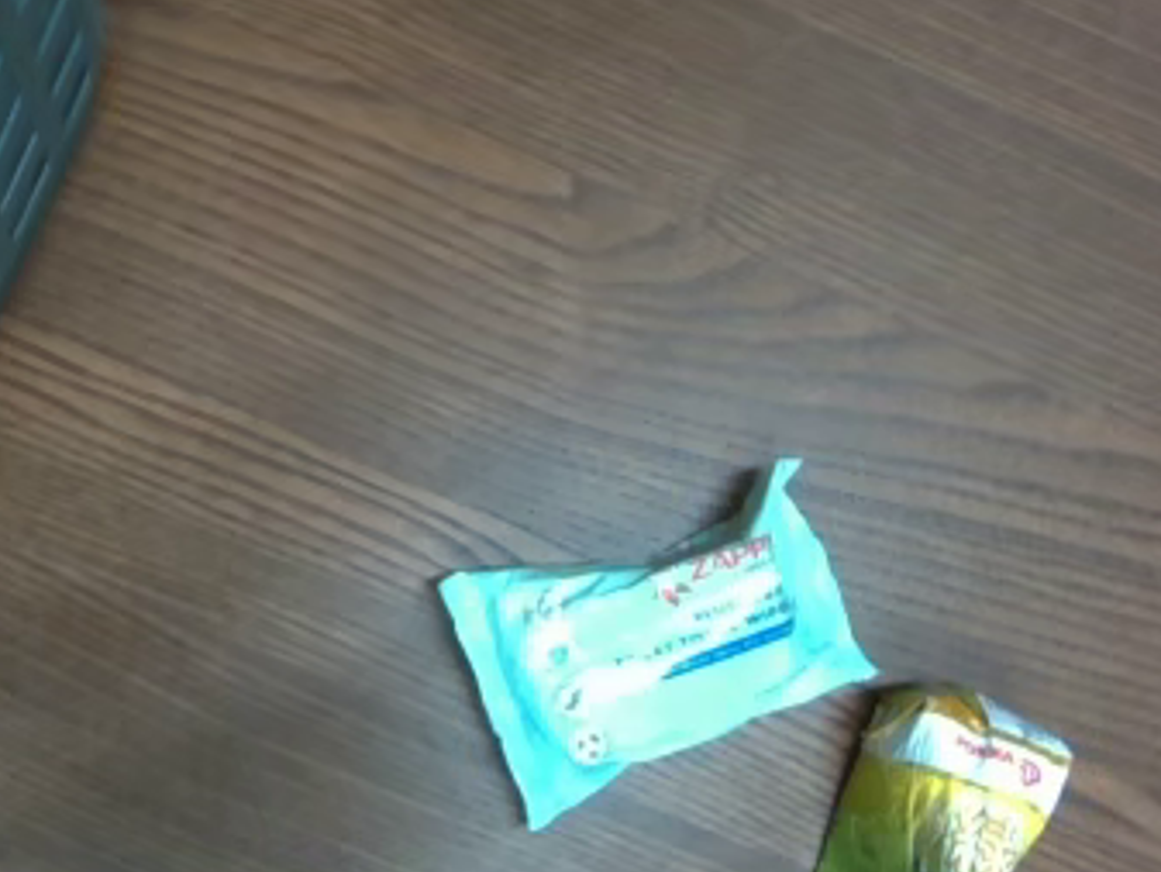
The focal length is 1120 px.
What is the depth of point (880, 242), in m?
0.397
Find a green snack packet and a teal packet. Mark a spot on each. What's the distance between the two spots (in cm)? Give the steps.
Green snack packet: pixel (959, 773), depth ≈ 34.1 cm
Teal packet: pixel (632, 660), depth ≈ 35.0 cm
Offset across the image ≈ 10.5 cm
Depth offset = 35.0 - 34.1 = 0.9 cm
Straight-line distance = √(offset across the image² + depth offset²) = √(10.5² + 0.9²) = 10.5 cm
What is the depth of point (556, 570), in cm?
35.7
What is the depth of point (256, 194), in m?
0.377
